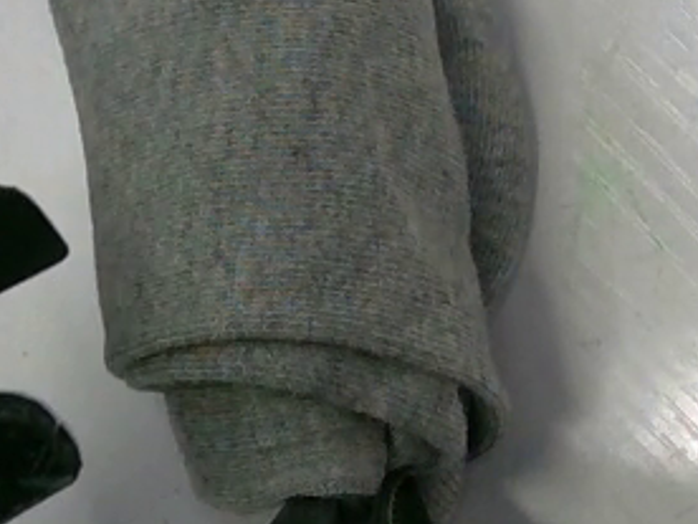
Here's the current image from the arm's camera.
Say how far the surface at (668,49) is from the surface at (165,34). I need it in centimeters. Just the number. 6.6
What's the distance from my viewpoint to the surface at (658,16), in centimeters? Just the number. 13.6
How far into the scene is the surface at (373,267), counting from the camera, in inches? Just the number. 5.0
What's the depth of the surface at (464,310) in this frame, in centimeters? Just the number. 13.4
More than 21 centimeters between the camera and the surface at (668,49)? No.
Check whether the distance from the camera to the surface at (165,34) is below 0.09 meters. No.
